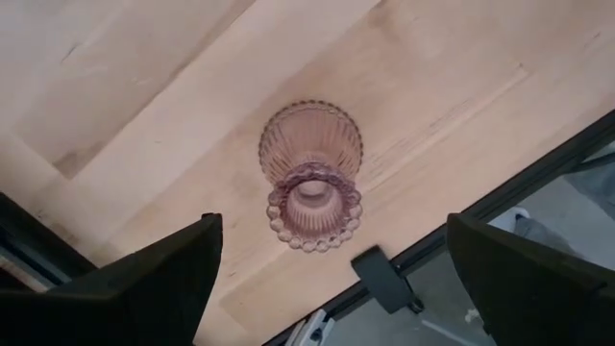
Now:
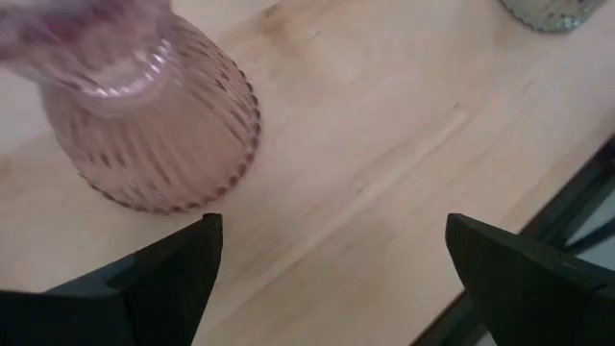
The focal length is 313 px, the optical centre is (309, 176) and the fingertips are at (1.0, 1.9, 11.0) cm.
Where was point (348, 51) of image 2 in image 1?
[437, 30]
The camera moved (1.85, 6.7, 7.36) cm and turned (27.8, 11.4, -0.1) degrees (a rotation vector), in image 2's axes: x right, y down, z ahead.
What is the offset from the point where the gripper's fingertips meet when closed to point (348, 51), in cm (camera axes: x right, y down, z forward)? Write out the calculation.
In image 1: (437, 30)
Lens distortion: small
Without the rotation = (437, 30) rotated by (-27.8, -11.4, 0.1) degrees = (360, 195)
Parallax in y = 195 - 51 = 144 px
Pixels from centre = 195 - 176 = 19 px
Depth = (focal length * move down - pixels from centre * move ahead) / parallax = (313 * 6.7 - 19 * 7.36) / 144 = (2097.1 - 139.84) / 144 = 1957.26 / 144 = 13.6 cm
Right of the camera = (x - centre x) * depth / focal length = (348 - 309) * 13.6 / 313 = 1.7 cm
Down from the camera = (y - centre y) * depth / focal length = (51 - 176) * 13.6 / 313 = -5.4 cm
Offset = (right, down, depth) - fingertips = (1.7, -5.4, 13.6) - (1.0, 1.9, 11.0) = (0.7, -7.3, 2.6) cm
Between the fingers? no
